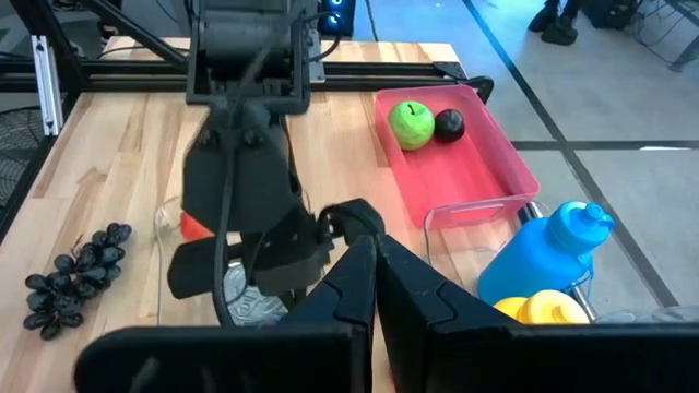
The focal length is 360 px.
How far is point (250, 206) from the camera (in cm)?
20.7
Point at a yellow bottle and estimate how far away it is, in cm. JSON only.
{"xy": [549, 307], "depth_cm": 27.2}
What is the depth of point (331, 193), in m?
0.552
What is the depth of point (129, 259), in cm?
45.5
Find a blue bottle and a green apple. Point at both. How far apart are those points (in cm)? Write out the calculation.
Blue bottle: pixel (542, 261), depth ≈ 35.6 cm
Green apple: pixel (411, 118), depth ≈ 56.9 cm
Offset across the image ≈ 21.2 cm
Depth offset = 56.9 − 35.6 = 21.3 cm
Straight-line distance = √(offset across the image² + depth offset²) = √(21.2² + 21.3²) = 30.1 cm
